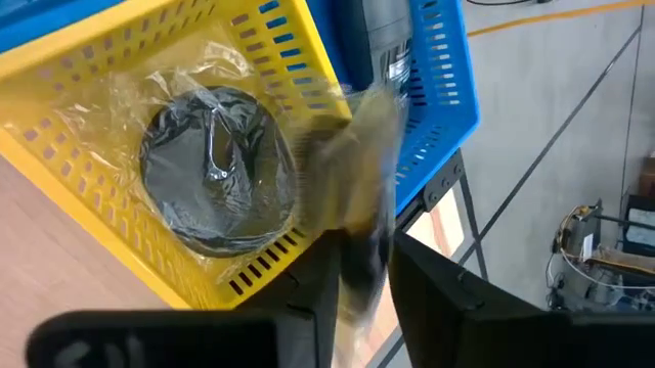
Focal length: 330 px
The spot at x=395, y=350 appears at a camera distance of 1958 mm.
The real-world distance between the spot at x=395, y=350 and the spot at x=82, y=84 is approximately 2149 mm.
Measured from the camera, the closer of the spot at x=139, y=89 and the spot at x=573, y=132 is the spot at x=139, y=89.
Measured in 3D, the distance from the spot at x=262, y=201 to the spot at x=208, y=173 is 36 mm.
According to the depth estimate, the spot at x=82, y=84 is 134 mm from the camera.
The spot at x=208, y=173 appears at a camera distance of 165 mm.
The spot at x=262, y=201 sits 189 mm from the camera.
